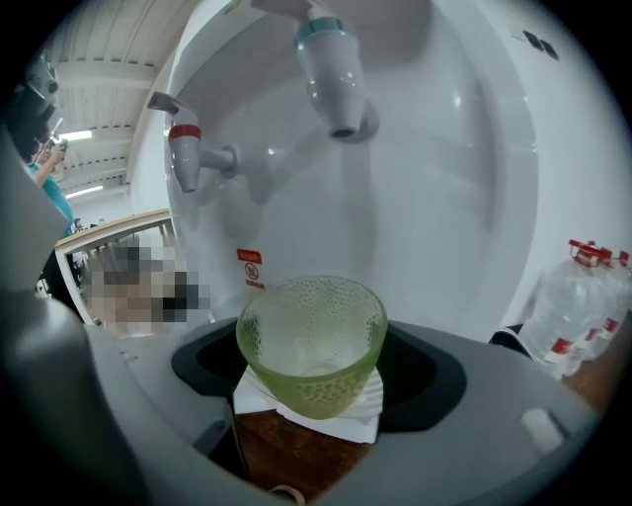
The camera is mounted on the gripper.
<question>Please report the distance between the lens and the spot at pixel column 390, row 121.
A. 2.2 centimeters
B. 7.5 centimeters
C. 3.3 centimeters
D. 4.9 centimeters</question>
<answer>B</answer>
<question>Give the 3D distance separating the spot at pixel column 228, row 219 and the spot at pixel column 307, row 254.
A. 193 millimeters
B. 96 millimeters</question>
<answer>B</answer>
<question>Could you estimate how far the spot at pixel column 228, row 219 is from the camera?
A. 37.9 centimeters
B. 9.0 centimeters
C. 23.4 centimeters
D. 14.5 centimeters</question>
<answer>D</answer>
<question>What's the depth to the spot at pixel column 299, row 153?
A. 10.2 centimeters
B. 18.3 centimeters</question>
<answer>A</answer>
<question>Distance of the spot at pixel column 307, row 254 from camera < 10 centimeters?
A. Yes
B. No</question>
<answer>B</answer>
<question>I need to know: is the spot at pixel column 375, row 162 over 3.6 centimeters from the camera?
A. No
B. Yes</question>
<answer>B</answer>
